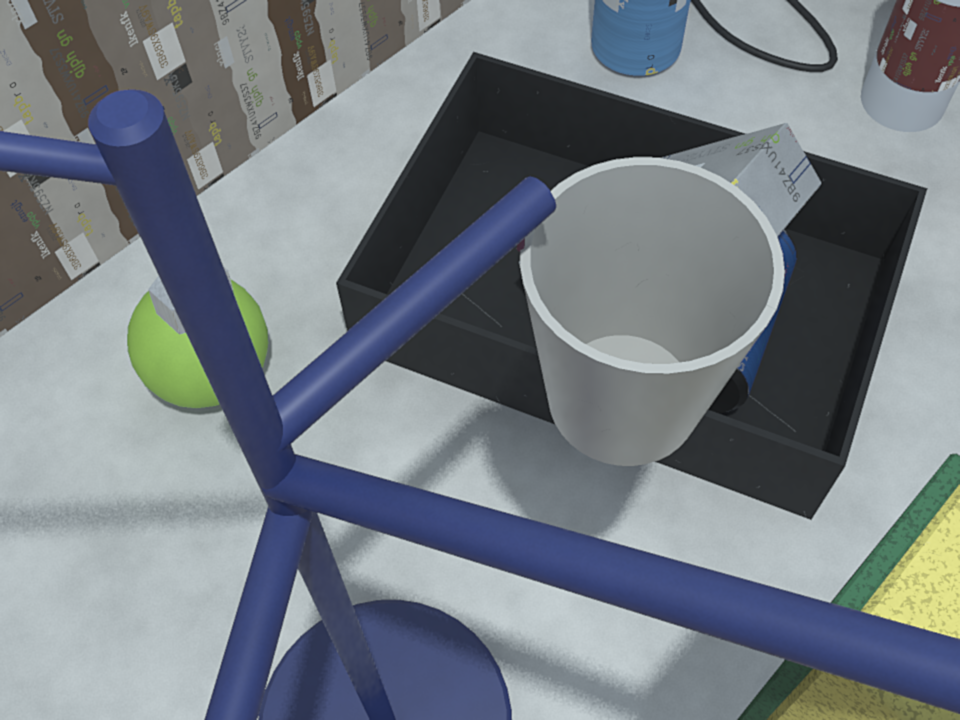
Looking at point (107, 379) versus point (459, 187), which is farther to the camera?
point (459, 187)

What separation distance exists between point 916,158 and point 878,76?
6.3 centimetres

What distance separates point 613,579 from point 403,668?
377 millimetres

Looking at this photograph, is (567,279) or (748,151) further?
(748,151)

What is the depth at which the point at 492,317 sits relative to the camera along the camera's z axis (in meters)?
0.719

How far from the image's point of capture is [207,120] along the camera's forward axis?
1102 millimetres

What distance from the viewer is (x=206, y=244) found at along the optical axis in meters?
0.213

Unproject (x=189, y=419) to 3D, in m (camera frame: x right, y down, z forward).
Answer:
(-0.180, 0.037, 0.690)

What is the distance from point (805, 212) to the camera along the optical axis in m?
0.729

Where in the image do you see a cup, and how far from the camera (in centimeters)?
[646, 301], 40.1 centimeters

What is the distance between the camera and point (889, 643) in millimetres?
214

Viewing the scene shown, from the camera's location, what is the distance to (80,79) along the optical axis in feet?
3.134

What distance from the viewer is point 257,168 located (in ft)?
2.588

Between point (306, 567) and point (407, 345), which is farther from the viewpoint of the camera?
point (407, 345)

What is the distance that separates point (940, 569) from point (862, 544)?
0.401 m

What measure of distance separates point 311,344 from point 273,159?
0.158 meters

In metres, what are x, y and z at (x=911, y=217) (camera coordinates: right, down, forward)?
(0.257, -0.085, 0.664)

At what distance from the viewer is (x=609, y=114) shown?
72.9 centimetres
